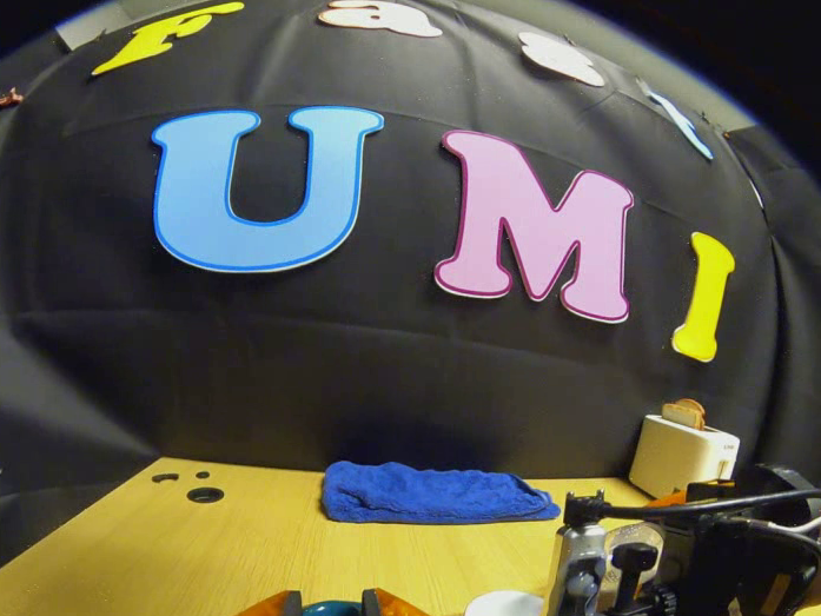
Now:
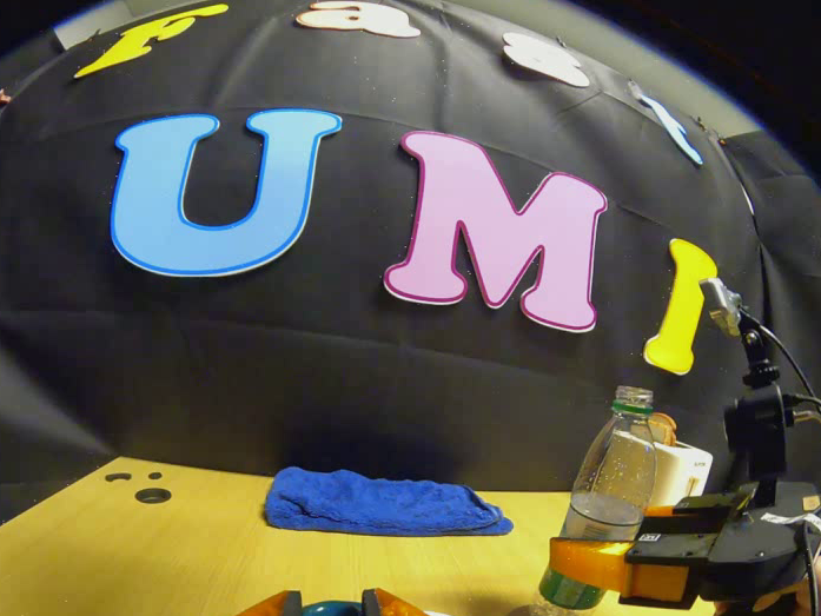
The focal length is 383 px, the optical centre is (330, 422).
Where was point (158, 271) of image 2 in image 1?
[208, 267]
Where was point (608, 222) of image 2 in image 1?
[635, 217]
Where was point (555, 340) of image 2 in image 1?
[592, 331]
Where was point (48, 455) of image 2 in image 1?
[90, 458]
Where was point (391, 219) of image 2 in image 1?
[438, 216]
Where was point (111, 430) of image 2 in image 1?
[154, 431]
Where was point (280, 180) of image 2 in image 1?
[329, 177]
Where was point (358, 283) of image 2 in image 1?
[409, 278]
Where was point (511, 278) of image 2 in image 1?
[552, 272]
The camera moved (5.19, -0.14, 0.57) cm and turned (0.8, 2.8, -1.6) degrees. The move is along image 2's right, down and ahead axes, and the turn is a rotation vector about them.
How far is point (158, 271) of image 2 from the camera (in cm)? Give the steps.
Match in image 1: (208, 267)
Lens distortion: too large to triangulate
Depth by eye ~ 43.9 cm
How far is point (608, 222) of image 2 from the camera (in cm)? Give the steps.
Match in image 1: (635, 217)
Lens distortion: too large to triangulate
Depth by eye ~ 42.2 cm
